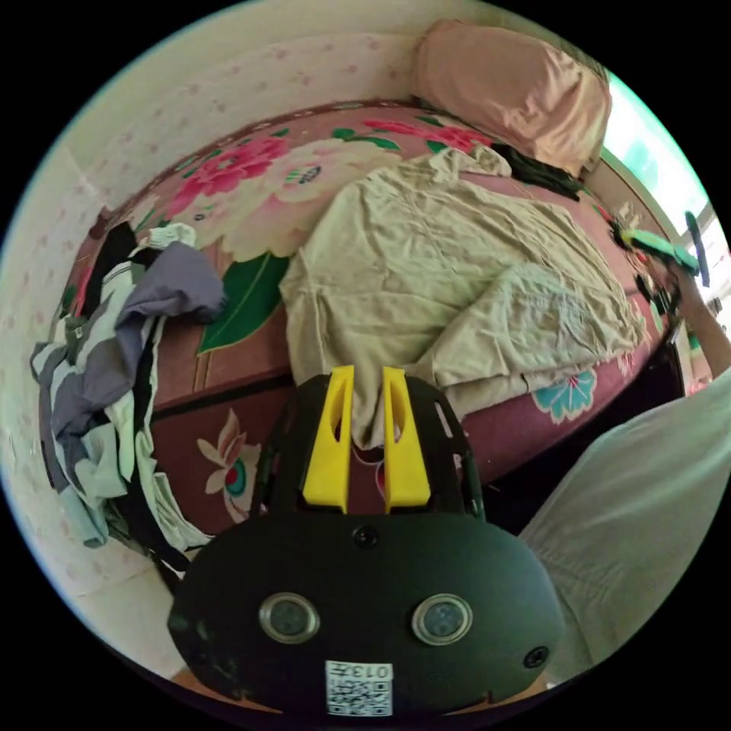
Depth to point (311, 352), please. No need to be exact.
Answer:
Around 240 millimetres.
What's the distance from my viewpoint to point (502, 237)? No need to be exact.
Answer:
Around 335 millimetres.
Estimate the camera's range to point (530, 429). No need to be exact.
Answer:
Around 267 millimetres.
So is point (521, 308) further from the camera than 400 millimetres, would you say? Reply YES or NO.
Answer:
NO.
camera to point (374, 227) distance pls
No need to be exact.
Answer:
Around 323 millimetres.
